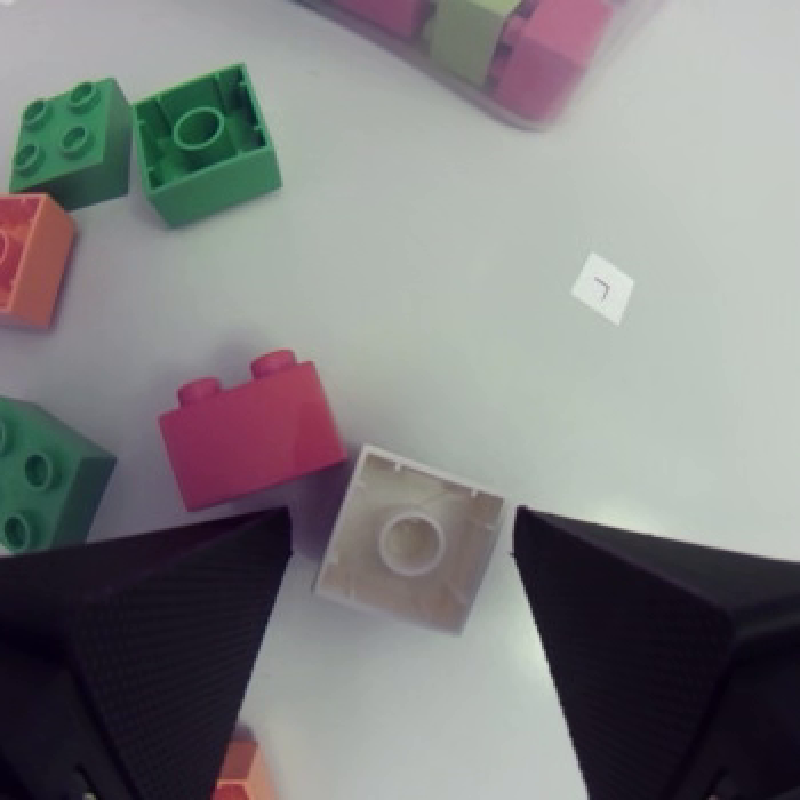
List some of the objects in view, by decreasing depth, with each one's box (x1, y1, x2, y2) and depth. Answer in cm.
1. green toy block: [427, 0, 521, 85], 11.4 cm
2. clear plastic container: [297, 0, 663, 128], 11.2 cm
3. green toy block: [135, 64, 281, 226], 10.6 cm
4. green toy block: [9, 78, 133, 210], 10.3 cm
5. red toy block: [489, 0, 615, 121], 10.3 cm
6. white toy block: [315, 446, 505, 633], 10.0 cm
7. red toy block: [160, 350, 347, 510], 9.0 cm

